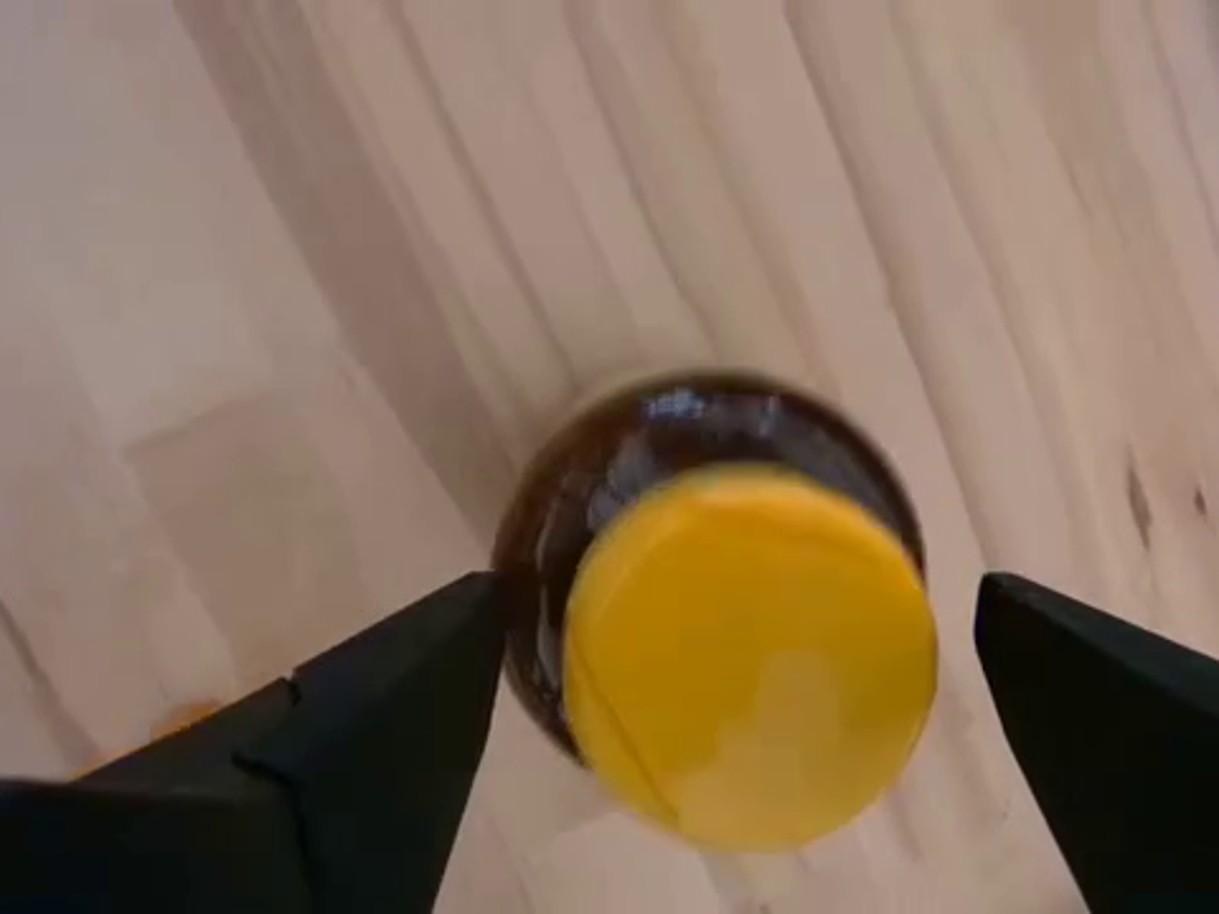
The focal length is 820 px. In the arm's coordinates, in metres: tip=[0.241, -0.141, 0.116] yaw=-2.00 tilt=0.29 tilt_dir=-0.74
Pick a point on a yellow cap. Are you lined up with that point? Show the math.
Yellow cap: at (747, 613)
Going straight down, the gripper lands at: (751, 602)
Gap right in the image ≈ -0.003 m
Gap up in the image ≈ 0.001 m
Image right, in the arm's axes = (cos(yaw), sin(yaw)) = (cos(-2.00), sin(-2.00)) = (-0.416, -0.909)
Image up, in the arm's axes = (-sin(yaw), cos(yaw)) = (0.909, -0.416)
Move = gap right · image right + gap up · image up = -0.003 · (-0.416, -0.909) + 0.001 · (0.909, -0.416) = (0.002, 0.002) m
Goal = tip + move = (0.241, -0.141) + (0.002, 0.002) = (0.243, -0.139) m
Length of the move = √(0.002² + 0.002²) = 0.003 m
Lined up (within 0.02 m)? 0.003 < 0.02, so yes
